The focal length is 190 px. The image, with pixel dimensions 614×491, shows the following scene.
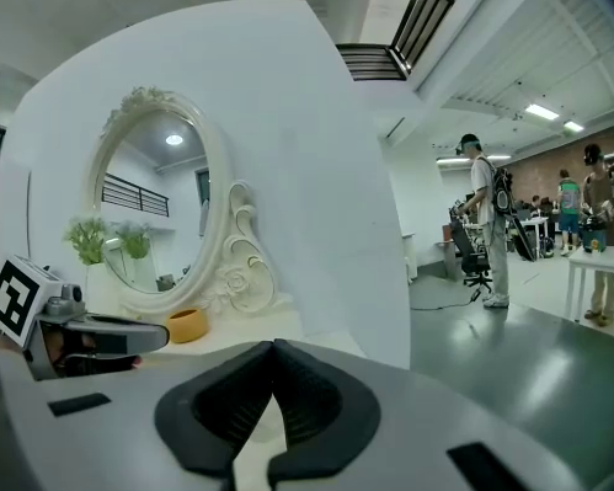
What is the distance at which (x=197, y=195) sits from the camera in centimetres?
46.2

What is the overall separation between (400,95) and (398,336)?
9.590 feet

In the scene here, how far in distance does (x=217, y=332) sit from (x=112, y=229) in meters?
0.449

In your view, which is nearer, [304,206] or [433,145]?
[304,206]

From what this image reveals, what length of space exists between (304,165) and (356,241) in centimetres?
23.7

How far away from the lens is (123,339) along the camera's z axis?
10.2cm

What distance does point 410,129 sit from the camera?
282.6 centimetres

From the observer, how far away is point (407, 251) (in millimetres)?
2949

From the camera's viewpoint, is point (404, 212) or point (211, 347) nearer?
point (211, 347)

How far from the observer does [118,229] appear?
40.2cm

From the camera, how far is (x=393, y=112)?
2472 mm

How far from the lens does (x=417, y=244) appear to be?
3.290m

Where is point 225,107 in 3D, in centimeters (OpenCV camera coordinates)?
(-22.0, -40.0, 42.9)

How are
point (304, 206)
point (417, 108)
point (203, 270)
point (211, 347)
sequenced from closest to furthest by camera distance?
point (211, 347) < point (203, 270) < point (304, 206) < point (417, 108)

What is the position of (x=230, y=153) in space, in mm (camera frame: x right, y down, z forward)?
(-199, -251, 442)

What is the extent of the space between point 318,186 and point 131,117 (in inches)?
25.15

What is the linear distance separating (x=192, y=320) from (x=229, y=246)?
7.26 inches

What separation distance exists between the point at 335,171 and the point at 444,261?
3.692 meters

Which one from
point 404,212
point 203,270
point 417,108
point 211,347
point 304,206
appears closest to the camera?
point 211,347

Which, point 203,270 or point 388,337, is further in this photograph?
point 388,337

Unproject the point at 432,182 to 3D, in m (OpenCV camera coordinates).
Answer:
(2.539, -1.239, 3.371)

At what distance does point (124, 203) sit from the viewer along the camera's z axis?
0.435 meters

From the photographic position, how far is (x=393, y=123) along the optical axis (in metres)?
2.827
